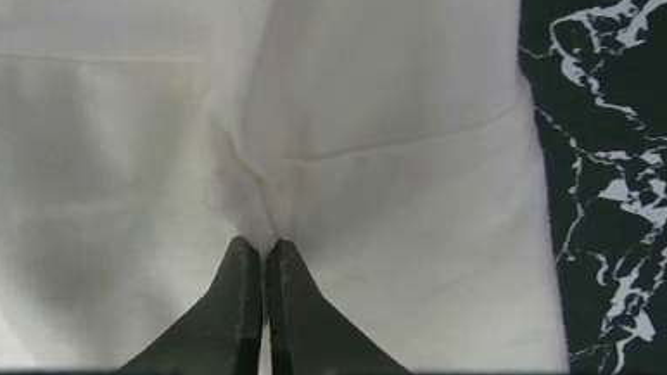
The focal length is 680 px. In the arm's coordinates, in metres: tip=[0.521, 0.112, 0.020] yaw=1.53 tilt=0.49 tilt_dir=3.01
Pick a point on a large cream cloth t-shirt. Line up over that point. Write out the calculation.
Large cream cloth t-shirt: at (76, 12)
Spot straight below the gripper: (263, 239)
Error right in the picture ≈ -0.036 m
Error up in the picture ≈ 0.053 m
Picture right, in the arm's axes = (cos(yaw), sin(yaw)) = (cos(1.53), sin(1.53)) = (0.041, 0.999)
Picture up, in the arm's axes = (-sin(yaw), cos(yaw)) = (-0.999, 0.041)
Move = error right × picture right + error up × picture up = -0.036 × (0.041, 0.999) + 0.053 × (-0.999, 0.041) = (-0.054, -0.034) m
Target = tip + move = (0.521, 0.112) + (-0.054, -0.034) = (0.467, 0.078) m
Length of the move = √((-0.054)² + (-0.034)²) = 0.064 m
Lined up before moving (within 0.02 m)? 0.064 ≥ 0.02, so no
